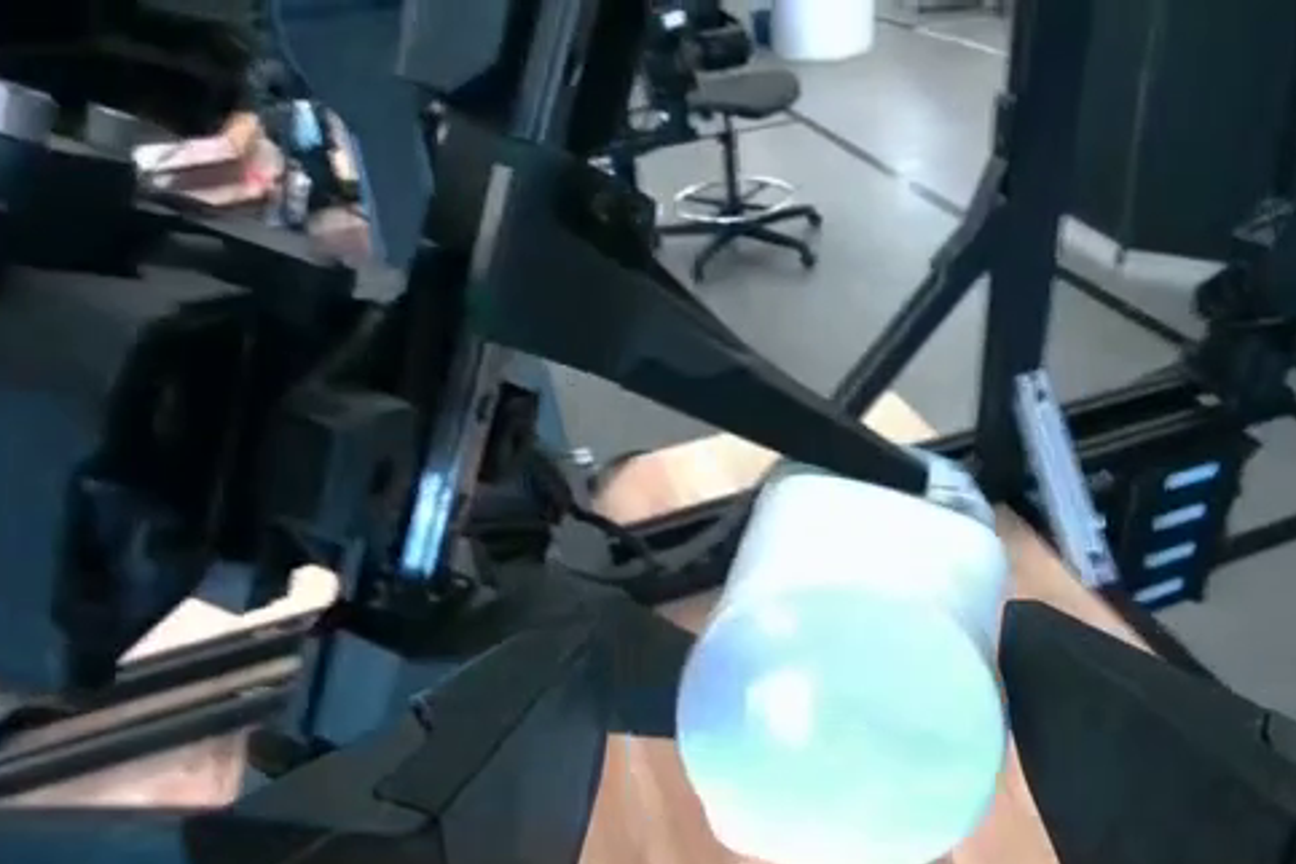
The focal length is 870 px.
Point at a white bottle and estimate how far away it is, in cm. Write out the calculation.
Location: (841, 723)
Edges: (685, 669), (994, 669)
Span in the image = 994 - 685 = 309 px
Real span ~ 4.2 cm
Distance = focal length * real span / span in the image = 870 * 4.2 / 309 = 11.8 cm
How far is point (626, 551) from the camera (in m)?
0.627
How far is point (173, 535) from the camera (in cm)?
13.3
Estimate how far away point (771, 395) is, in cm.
16.6
